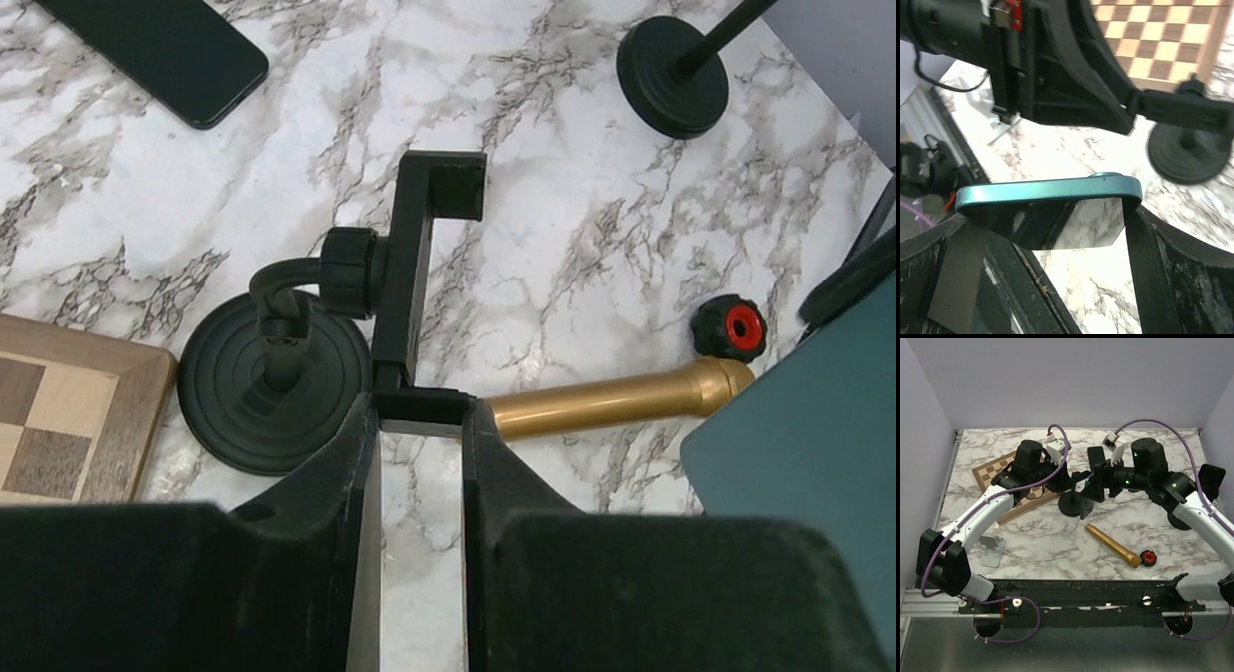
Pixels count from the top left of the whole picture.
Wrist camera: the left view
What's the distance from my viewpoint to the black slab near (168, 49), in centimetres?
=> about 34.0 centimetres
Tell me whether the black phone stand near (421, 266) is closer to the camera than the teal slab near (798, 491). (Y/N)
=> N
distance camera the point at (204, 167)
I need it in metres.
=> about 0.342 metres
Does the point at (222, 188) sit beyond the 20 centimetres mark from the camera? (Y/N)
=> Y
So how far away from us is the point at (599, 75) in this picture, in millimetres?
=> about 465 millimetres
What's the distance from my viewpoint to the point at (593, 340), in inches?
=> about 16.3 inches
